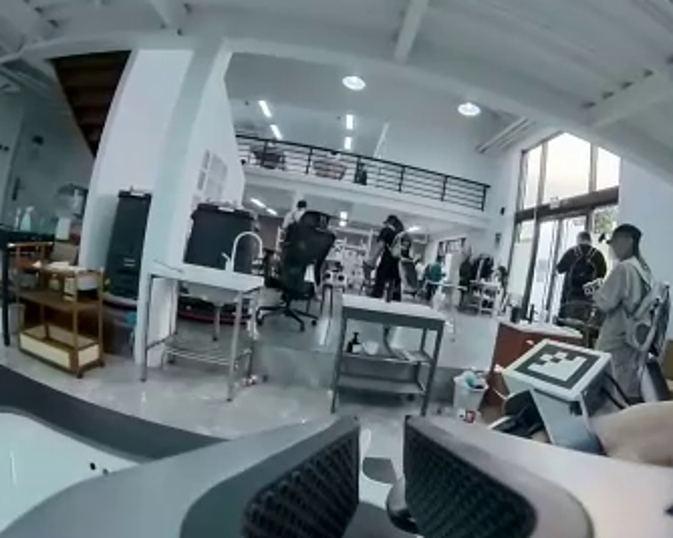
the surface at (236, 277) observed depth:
2.2 m
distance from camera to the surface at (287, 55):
2.3 m
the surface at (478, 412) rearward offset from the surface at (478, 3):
0.6 m
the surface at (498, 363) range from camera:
2.3 m
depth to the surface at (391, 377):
2.3 m
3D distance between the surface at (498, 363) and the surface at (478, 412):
0.5 m
